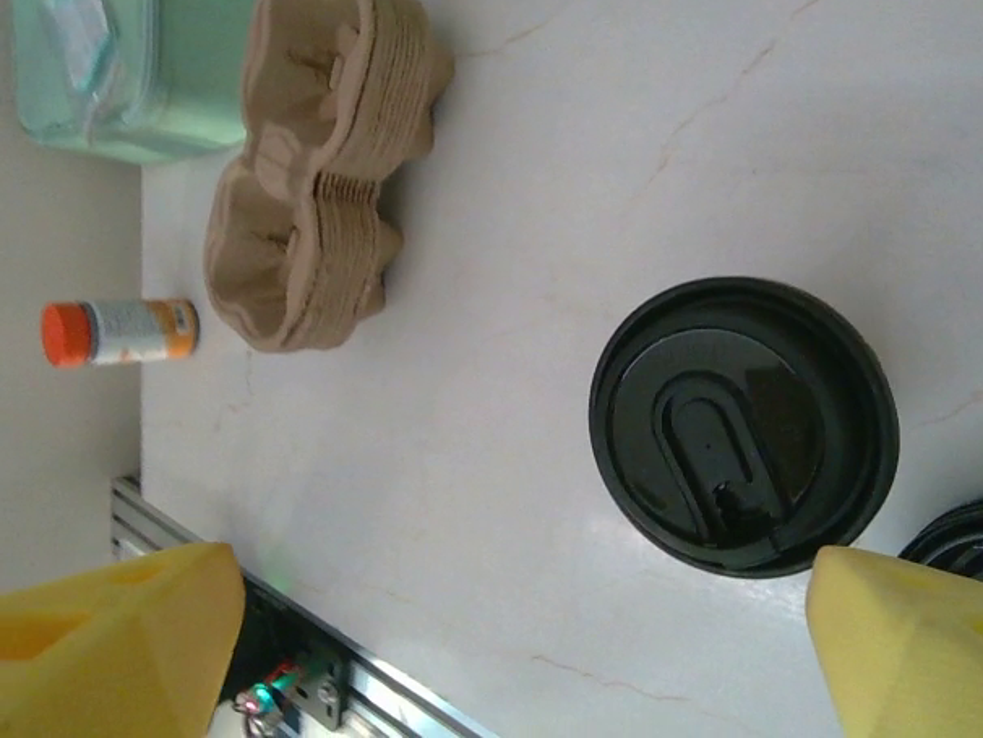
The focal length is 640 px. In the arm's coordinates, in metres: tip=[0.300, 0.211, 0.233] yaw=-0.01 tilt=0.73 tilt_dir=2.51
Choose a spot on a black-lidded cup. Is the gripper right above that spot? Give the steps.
Black-lidded cup: at (742, 424)
Spot straight below the gripper: (734, 457)
Error right in the image ≈ 0.002 m
Error up in the image ≈ 0.010 m
Image right, in the arm's axes = (cos(yaw), sin(yaw)) = (cos(-0.01), sin(-0.01)) = (1.000, -0.010)
Image up, in the arm's axes = (-sin(yaw), cos(yaw)) = (0.010, 1.000)
Move = error right × image right + error up × image up = 0.002 × (1.000, -0.010) + 0.010 × (0.010, 1.000) = (0.002, 0.010) m
Target = tip + move = (0.300, 0.211) + (0.002, 0.010) = (0.302, 0.221) m
Length of the move = √(0.002² + 0.010²) = 0.010 m
Lined up (within 0.02 m)? 0.010 < 0.02, so yes
